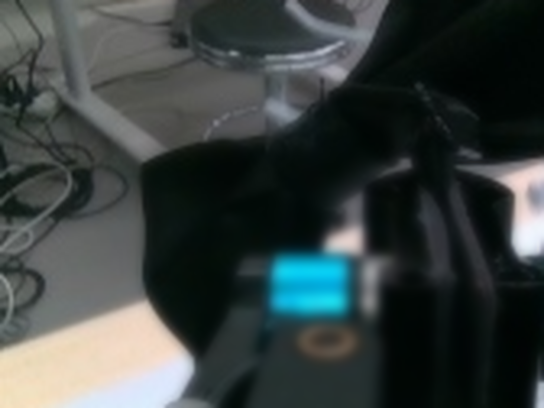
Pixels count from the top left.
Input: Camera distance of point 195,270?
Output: Around 15.7 cm
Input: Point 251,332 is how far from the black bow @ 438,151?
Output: Around 3.8 cm
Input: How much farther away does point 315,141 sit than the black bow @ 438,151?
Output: Around 2.6 cm
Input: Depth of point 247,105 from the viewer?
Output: Around 197.3 cm
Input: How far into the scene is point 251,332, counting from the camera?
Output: Around 8.3 cm
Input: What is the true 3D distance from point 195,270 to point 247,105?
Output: Around 183.9 cm
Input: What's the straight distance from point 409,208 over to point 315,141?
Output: Around 2.6 cm
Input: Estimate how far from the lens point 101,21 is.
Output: Around 247.5 cm
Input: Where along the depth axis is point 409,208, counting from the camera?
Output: Around 10.5 cm
